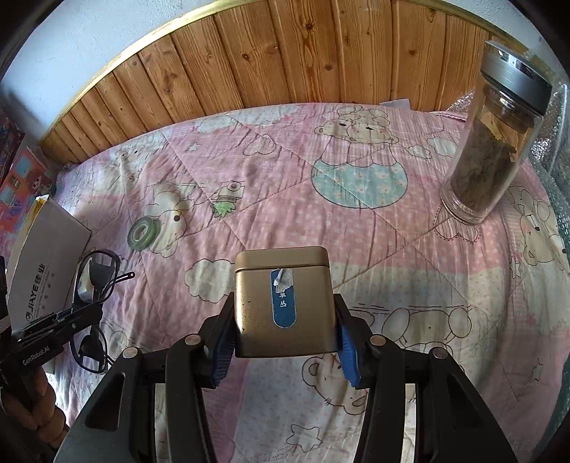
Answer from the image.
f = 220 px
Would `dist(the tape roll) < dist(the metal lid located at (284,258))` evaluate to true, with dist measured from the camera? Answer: No
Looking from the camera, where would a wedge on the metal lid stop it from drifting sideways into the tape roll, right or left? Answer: Left
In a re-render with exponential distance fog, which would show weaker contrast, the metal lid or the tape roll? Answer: The tape roll
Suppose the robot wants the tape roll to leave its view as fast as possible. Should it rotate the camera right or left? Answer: Right
